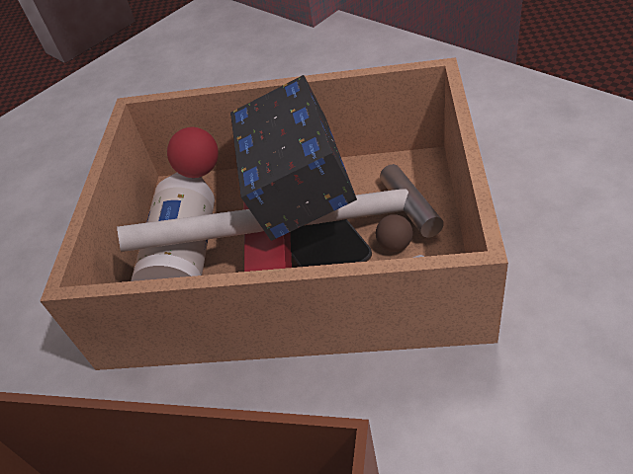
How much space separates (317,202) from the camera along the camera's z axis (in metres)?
0.591

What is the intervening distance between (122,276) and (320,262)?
22.0 cm

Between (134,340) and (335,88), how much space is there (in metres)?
0.355

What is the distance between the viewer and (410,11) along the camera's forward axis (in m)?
1.207

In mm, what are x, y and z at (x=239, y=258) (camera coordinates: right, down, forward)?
(-87, 24, 700)

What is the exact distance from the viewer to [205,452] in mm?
436

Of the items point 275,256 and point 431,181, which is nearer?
point 275,256

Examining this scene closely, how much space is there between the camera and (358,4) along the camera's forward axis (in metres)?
1.082

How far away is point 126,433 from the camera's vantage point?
0.430 m

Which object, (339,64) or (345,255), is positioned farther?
(339,64)

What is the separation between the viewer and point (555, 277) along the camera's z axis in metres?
0.624

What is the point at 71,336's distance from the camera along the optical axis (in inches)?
22.97

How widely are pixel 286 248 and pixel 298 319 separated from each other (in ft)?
0.345

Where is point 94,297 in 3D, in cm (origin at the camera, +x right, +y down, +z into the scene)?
(-19.3, 5.3, 53.7)

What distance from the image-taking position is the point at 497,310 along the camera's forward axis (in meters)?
0.545

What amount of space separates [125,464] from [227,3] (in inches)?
34.66
